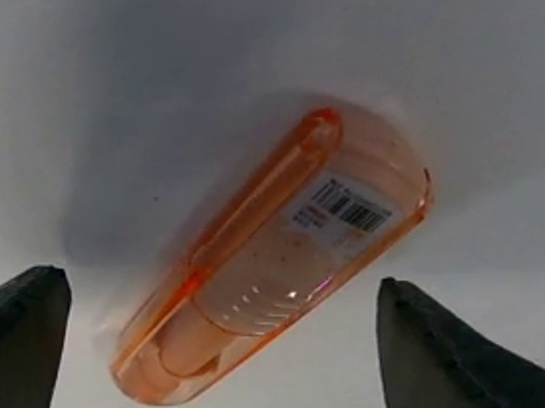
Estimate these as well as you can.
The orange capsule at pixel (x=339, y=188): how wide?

Approximately 2.5 cm.

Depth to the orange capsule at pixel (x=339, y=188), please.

Approximately 12.8 cm.

